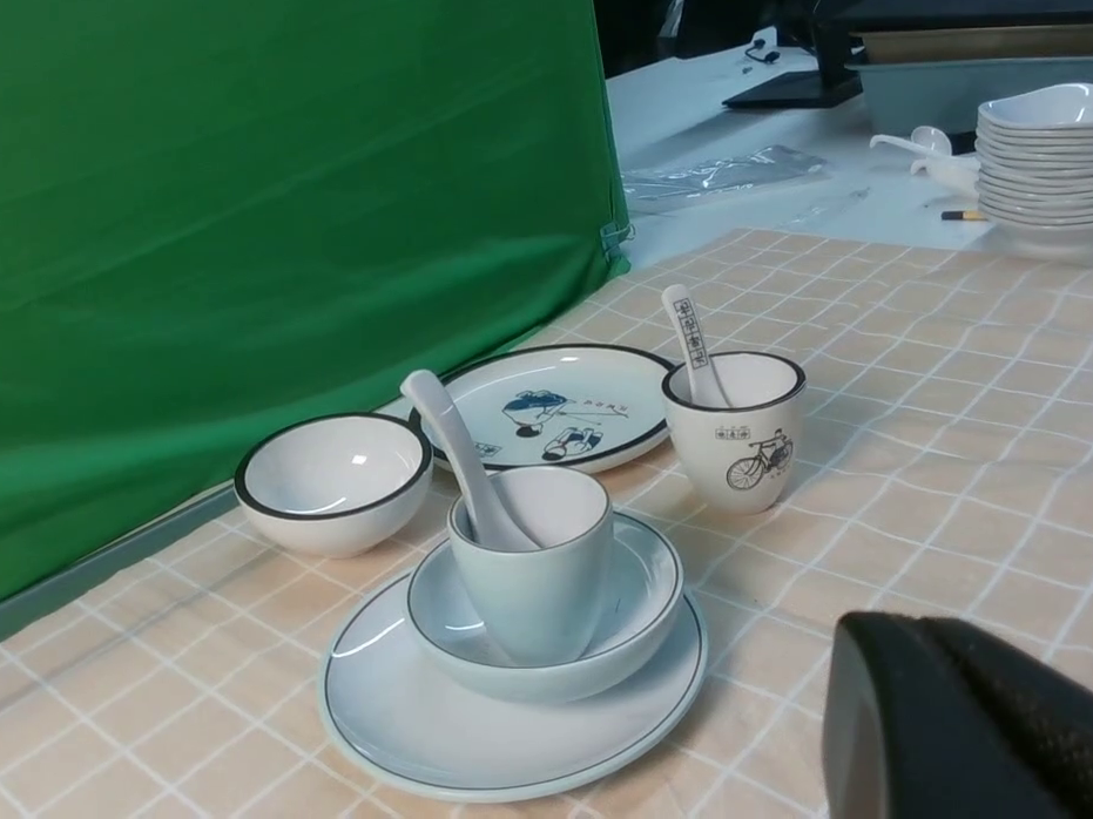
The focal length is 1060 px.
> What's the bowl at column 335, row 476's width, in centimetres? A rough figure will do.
Approx. 11 cm
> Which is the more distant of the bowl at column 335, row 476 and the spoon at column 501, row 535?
The bowl
